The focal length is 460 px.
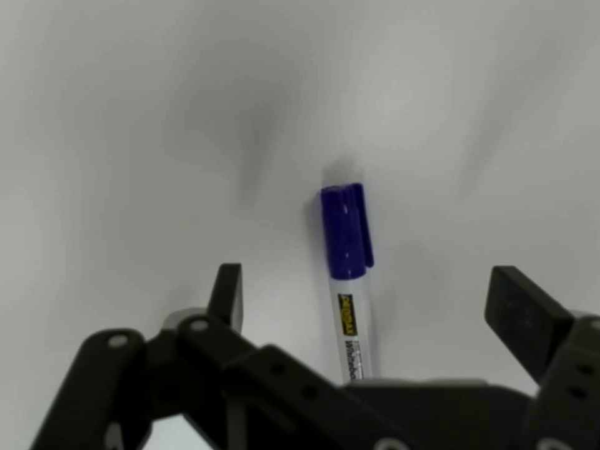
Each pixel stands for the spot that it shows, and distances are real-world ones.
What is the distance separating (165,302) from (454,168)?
0.141m

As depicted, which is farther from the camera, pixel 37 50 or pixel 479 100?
pixel 479 100

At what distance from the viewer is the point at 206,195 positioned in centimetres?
19.4

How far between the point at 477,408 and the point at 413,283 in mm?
124

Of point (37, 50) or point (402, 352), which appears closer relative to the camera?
point (37, 50)

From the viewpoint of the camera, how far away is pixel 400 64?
19.0cm

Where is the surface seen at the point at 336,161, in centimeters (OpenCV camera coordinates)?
(1.5, -2.7, 19.6)

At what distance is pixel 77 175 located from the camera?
0.186 metres

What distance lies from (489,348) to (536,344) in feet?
0.322

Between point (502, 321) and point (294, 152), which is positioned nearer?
point (502, 321)

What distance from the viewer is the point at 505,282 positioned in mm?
150

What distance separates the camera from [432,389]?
9.6cm

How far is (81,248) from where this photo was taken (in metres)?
0.193

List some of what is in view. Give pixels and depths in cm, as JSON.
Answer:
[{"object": "whiteboard marker", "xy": [350, 282], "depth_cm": 19.6}]

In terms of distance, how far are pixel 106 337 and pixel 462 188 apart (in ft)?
0.521

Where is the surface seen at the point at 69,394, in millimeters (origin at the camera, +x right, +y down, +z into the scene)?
(-46, 33, 89)

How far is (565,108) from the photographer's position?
0.201 m

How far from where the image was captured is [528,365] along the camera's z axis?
0.137 m
